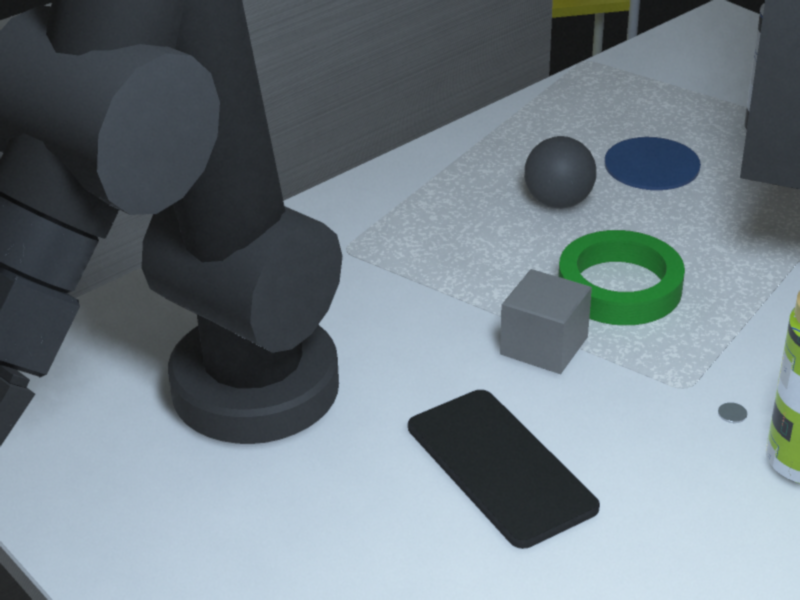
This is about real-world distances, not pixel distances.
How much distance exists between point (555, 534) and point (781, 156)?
34.6 centimetres

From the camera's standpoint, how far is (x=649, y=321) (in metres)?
1.212

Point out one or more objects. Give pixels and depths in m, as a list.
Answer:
- coaster (652, 163): 1.404 m

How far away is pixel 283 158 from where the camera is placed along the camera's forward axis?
5.708ft

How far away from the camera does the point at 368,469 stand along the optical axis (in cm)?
108.1

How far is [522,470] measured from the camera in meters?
1.065

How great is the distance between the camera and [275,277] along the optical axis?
1025 millimetres

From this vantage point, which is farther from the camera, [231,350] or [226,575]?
[231,350]

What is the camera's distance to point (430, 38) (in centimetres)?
181.5

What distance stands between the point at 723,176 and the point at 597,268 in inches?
7.88

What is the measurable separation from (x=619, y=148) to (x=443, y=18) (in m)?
0.466

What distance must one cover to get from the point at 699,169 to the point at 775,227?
0.109 meters

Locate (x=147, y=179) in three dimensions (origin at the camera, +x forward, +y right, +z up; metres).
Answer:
(0.869, -0.151, 0.072)

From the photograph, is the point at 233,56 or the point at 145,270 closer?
the point at 233,56

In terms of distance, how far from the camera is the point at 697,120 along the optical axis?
147.5cm

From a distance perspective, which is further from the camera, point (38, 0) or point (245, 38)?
point (38, 0)

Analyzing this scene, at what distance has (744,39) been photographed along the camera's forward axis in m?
1.617

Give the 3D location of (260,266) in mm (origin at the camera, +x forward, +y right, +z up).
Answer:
(1010, -97, 23)
